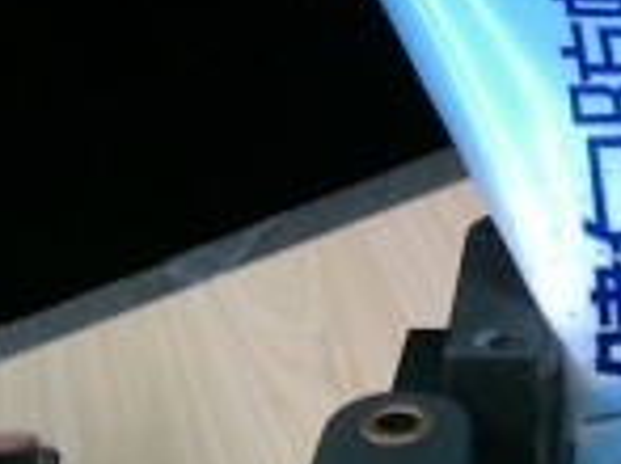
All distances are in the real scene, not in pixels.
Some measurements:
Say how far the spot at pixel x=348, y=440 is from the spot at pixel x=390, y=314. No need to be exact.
0.36 metres
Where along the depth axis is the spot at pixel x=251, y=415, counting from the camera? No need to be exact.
0.41 metres
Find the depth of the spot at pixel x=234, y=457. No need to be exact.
0.40 metres
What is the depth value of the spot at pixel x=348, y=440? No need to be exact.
0.07 metres
